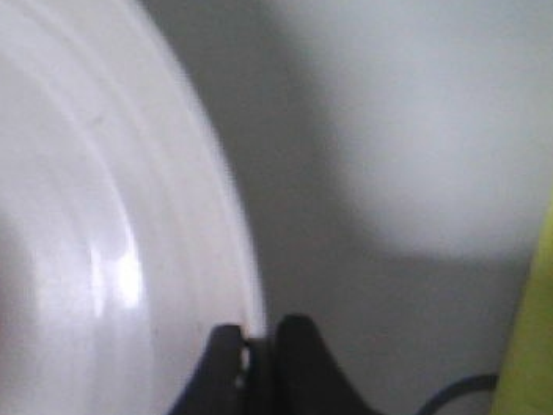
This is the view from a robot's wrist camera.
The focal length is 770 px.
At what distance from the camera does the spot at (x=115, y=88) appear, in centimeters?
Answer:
14.3cm
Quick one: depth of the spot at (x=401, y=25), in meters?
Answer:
0.151m
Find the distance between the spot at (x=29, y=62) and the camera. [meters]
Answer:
0.149m
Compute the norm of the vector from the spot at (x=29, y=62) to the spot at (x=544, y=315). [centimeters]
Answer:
10.5cm
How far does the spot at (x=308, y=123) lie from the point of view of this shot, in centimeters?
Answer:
15.5cm
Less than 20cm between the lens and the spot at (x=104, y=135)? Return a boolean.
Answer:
True
